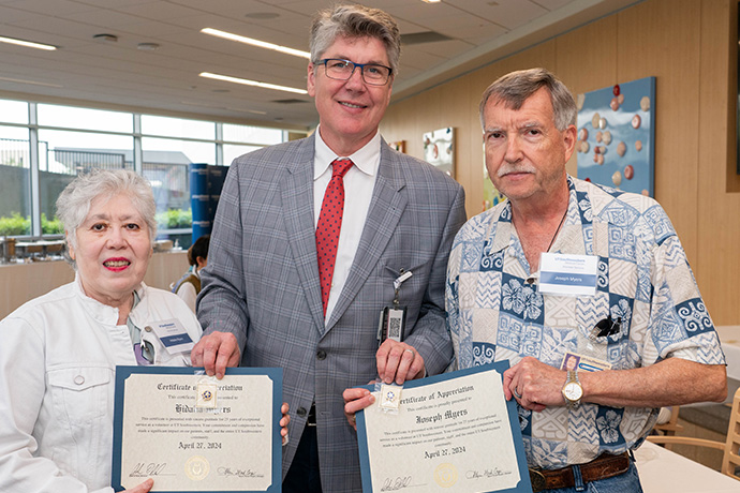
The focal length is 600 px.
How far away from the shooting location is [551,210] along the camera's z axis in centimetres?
165

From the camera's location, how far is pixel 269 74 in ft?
35.2

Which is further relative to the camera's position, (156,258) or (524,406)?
(156,258)

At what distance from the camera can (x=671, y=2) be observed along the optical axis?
5820 mm

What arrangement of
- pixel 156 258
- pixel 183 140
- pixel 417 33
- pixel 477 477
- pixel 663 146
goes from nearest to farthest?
pixel 477 477 → pixel 663 146 → pixel 417 33 → pixel 156 258 → pixel 183 140

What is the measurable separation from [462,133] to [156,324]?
9117 mm

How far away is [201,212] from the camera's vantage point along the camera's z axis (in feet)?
42.1

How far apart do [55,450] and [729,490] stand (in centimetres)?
214

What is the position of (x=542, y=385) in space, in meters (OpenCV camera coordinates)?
(0.41, 0.33, 1.42)

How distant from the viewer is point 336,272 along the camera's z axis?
1.85 metres

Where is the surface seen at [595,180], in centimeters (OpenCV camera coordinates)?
(257, -75, 681)

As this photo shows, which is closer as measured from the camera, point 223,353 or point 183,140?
point 223,353

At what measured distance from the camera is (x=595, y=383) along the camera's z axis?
1419 mm

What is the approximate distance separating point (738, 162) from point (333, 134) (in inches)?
186

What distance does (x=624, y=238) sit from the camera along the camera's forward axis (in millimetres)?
1529

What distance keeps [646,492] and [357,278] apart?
1.29 metres

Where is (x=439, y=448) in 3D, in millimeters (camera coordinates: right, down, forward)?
(167, 489, 1446)

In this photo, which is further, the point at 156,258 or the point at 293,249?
the point at 156,258

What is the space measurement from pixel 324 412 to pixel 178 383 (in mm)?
480

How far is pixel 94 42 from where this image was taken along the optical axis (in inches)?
338

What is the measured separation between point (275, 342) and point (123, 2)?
251 inches

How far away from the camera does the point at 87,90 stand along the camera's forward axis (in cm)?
1246

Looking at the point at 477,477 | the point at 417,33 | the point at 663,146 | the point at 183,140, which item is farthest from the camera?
the point at 183,140
